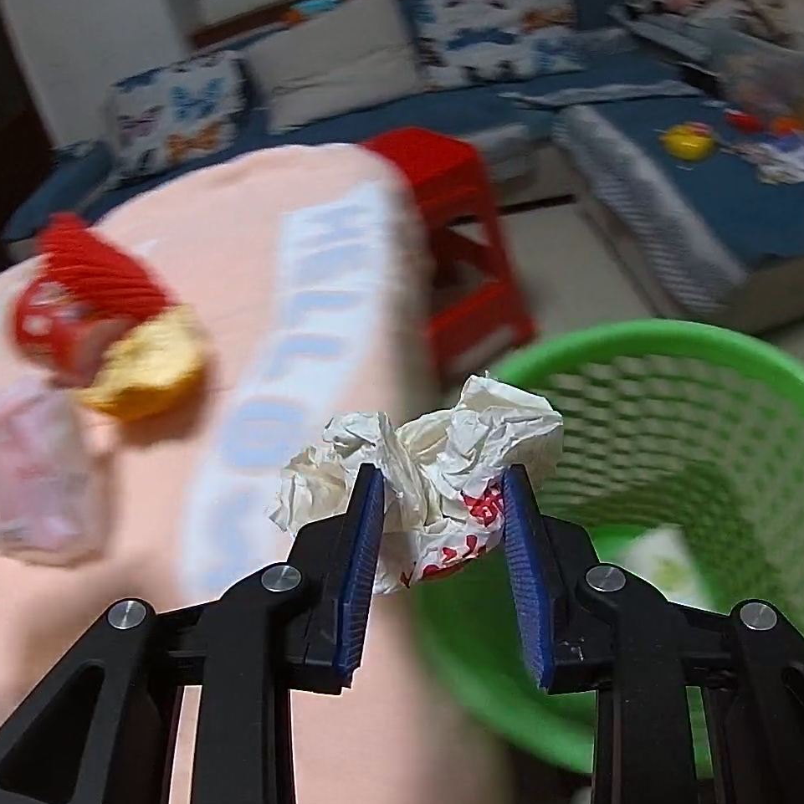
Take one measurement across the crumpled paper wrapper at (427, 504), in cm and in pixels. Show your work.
Actual size ≈ 3.9 cm
Opposite edges: (404, 425), (447, 572)
Size in the image = √((447 - 404)² + (572 - 425)²) = 153 px
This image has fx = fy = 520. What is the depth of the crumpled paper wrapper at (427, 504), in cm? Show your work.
Depth = focal length × actual size / size in the image = 520 × 3.9 / 153 = 13.3 cm
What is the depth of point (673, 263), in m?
0.99
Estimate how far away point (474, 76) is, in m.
1.66
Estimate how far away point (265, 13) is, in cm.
183.6
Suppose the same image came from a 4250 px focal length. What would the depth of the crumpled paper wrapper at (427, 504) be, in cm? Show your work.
Depth = focal length × actual size / size in the image = 4250 × 3.9 / 153 = 108.3 cm
